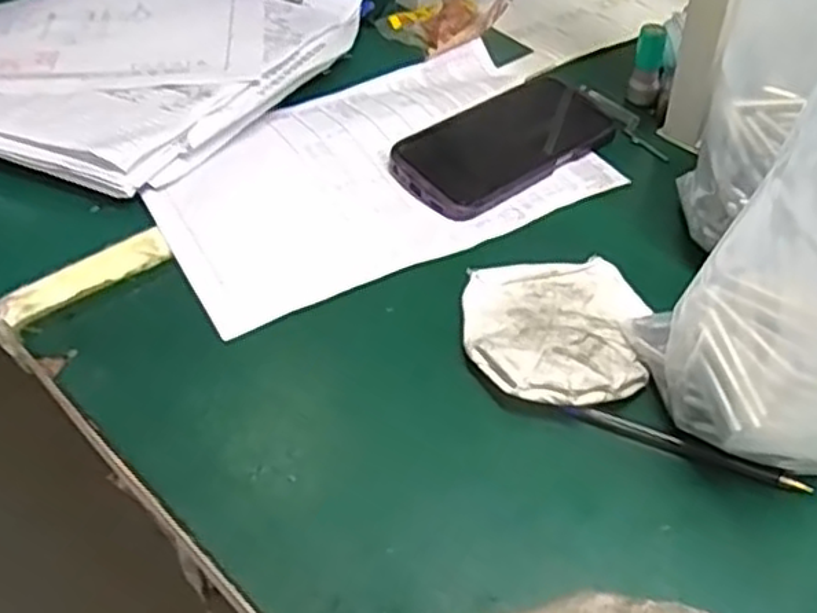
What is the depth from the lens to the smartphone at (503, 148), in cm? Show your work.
Opposite edges: (409, 193), (593, 101)
Physical size across the view ≈ 14.7 cm
Size in the image = √((593 - 409)² + (193 - 101)²) = 206 px
Focal length ≈ 840 px
Distance from the camera = focal length · physical size / size in the image = 840 · 14.7 / 206 = 59.9 cm
